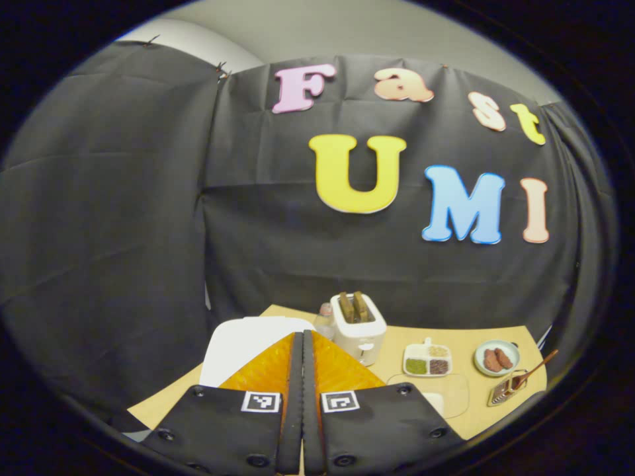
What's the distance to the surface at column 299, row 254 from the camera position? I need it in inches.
I'd estimate 32.4 inches.
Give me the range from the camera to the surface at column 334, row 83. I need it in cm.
69.7 centimetres from the camera.
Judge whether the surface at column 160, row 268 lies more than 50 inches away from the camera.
No
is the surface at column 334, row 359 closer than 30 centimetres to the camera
Yes
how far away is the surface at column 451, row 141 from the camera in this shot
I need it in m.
It's roughly 0.620 metres from the lens.
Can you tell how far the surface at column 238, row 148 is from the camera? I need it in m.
It's 0.815 metres away.
